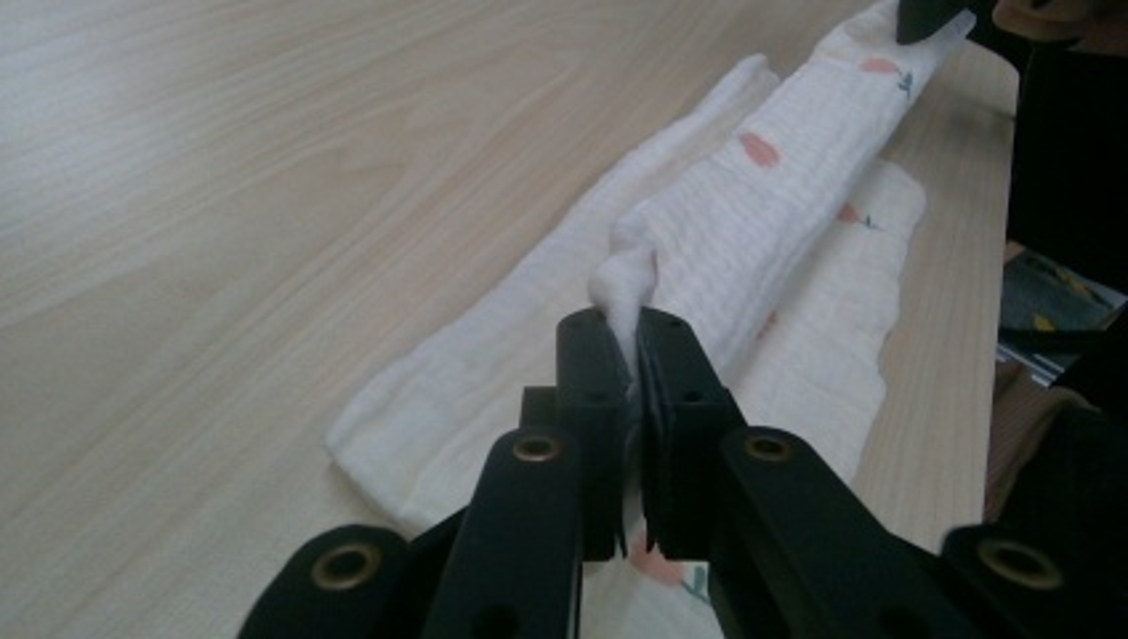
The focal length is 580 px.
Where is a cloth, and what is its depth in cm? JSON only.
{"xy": [416, 429], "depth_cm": 15.7}
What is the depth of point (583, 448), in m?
0.078
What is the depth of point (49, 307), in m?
0.158
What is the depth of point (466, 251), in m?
0.204
